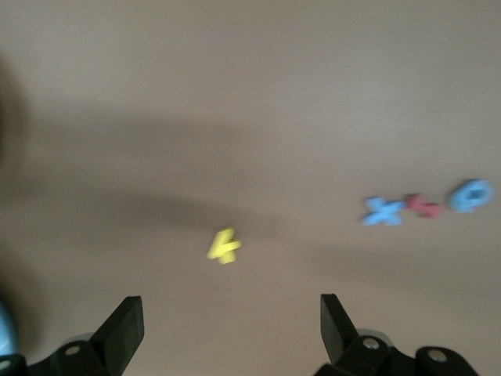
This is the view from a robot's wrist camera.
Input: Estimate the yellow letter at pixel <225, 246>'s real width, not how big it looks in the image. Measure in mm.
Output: about 25 mm
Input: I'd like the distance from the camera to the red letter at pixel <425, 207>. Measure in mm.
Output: about 305 mm
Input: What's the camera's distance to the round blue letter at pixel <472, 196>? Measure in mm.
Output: about 300 mm
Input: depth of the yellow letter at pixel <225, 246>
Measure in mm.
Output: about 315 mm
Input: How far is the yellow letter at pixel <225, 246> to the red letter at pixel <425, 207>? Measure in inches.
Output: about 8.2 in
